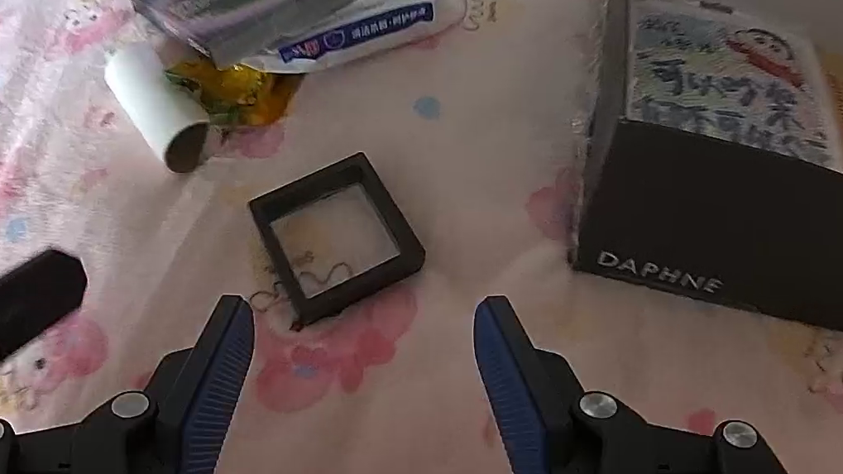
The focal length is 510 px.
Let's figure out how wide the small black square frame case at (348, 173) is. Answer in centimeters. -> Approx. 7.0 cm
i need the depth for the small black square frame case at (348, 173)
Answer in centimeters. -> Approx. 27.7 cm
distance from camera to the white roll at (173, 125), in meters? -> Approx. 0.288 m
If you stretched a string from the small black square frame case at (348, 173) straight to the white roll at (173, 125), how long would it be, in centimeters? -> Approx. 10.9 cm
